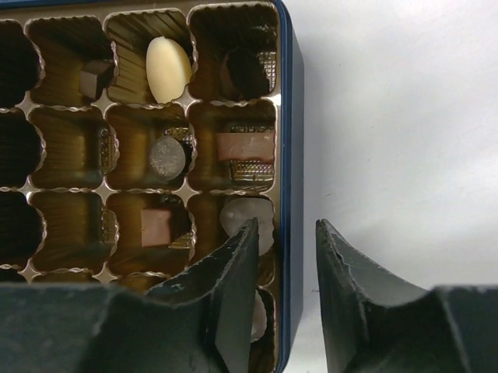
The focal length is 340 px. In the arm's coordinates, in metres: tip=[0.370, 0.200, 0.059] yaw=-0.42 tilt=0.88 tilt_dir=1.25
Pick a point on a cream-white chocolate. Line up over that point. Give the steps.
Cream-white chocolate: pixel (166, 58)
Where the gripper would land: (286, 225)
Offset right in the picture ≈ -0.067 m
Offset up in the picture ≈ 0.085 m
Picture right, in the arm's axes = (cos(yaw), sin(yaw)) = (cos(-0.42), sin(-0.42)) = (0.913, -0.408)
Picture up, in the arm's axes = (-sin(yaw), cos(yaw)) = (0.408, 0.913)
Move = offset right × picture right + offset up × picture up = -0.067 × (0.913, -0.408) + 0.085 × (0.408, 0.913) = (-0.026, 0.105) m
New position = tip + move = (0.370, 0.200) + (-0.026, 0.105) = (0.344, 0.305) m
Distance to move = √((-0.026)² + 0.105²) = 0.108 m
Lined up already (within 0.02 m)? 0.108 ≥ 0.02, so no
